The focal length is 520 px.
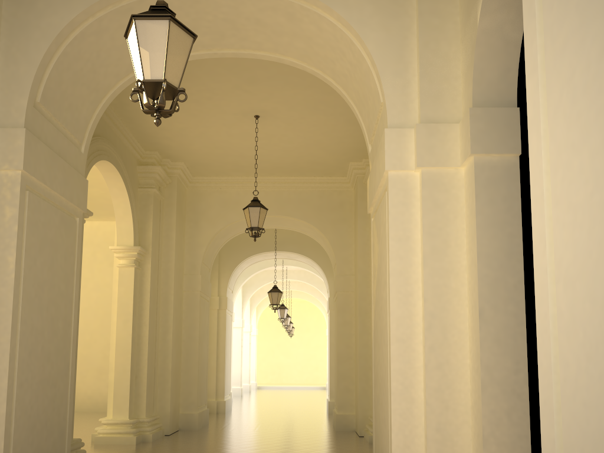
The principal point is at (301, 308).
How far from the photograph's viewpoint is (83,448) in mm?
10270

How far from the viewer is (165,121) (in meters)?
10.5

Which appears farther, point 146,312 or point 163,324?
point 163,324

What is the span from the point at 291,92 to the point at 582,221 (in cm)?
878

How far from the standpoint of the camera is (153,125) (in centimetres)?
1072

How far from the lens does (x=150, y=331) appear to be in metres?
11.8

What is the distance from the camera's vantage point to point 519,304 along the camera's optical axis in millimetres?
4488

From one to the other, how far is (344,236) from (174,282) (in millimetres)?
4539

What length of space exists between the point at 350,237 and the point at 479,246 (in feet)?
30.2

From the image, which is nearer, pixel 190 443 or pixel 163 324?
pixel 190 443

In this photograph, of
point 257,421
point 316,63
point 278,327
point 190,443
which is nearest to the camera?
point 316,63

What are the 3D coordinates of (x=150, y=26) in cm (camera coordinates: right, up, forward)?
(-99, 184, 336)

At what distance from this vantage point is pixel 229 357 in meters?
18.8

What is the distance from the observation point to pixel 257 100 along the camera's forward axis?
9671 mm

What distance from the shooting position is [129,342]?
11278 mm

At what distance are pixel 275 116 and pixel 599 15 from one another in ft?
31.1

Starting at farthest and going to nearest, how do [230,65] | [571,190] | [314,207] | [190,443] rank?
[314,207]
[190,443]
[230,65]
[571,190]

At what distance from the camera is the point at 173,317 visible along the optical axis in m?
12.5

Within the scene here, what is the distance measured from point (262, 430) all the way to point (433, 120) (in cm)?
985

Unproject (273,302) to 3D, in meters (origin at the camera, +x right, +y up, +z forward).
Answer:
(-0.88, 0.21, 16.27)

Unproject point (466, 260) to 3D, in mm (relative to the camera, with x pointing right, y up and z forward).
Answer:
(1539, 454, 4839)

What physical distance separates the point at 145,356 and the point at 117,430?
1705 mm

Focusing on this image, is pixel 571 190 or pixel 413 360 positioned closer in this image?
pixel 571 190
